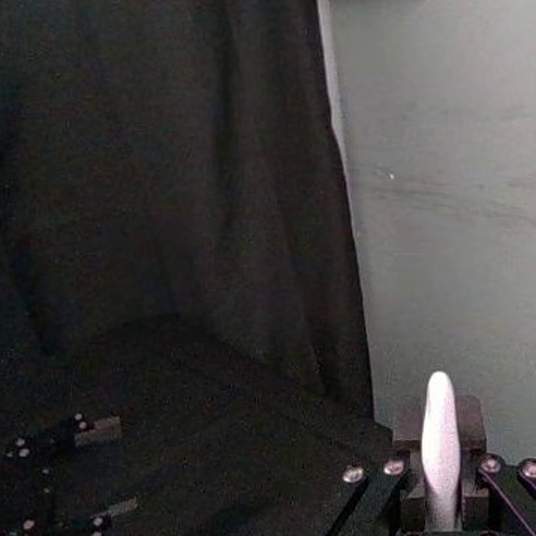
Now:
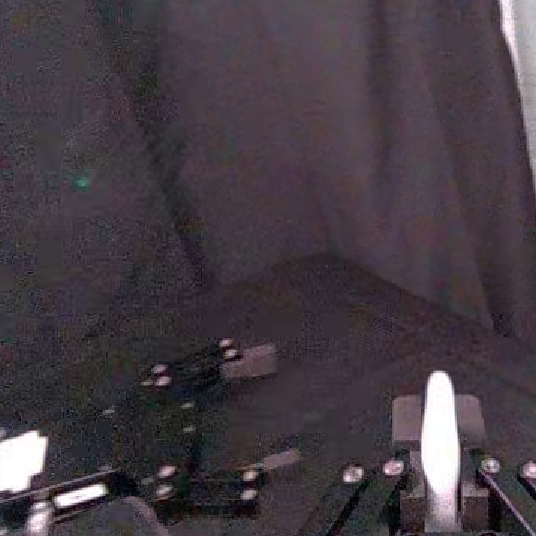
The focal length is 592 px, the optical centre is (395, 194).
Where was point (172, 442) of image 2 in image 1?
[34, 501]
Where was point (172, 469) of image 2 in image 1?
[33, 523]
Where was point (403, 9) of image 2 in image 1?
[247, 103]
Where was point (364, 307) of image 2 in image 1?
[201, 369]
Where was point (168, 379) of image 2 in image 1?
[28, 450]
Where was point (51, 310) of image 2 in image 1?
out of view
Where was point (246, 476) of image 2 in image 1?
[95, 523]
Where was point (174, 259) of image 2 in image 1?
[17, 326]
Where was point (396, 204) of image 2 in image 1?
[235, 269]
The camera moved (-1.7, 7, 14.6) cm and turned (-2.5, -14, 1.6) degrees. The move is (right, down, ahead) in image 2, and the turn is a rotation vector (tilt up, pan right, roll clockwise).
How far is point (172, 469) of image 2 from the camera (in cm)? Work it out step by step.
Same point in image 1: (33, 523)
Lens distortion: too large to triangulate
Estimated depth ≈ 30.2 cm
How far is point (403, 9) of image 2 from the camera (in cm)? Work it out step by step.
Same point in image 1: (247, 103)
Lens distortion: small
Without the rotation = (247, 103) rotated by (2.5, 14, -1.6) degrees = (391, 82)
Disparity in y = 82 - 9 = 73 px
Pixels from centre = 82 - 194 = -112 px
Depth = (focal length * move down - pixels from centre * move ahead) / disparity = (592 * 7 - (-112) * 14.6) / 73 = (4144 - (-1635.2)) / 73 = 5779.2 / 73 = 79.2 cm
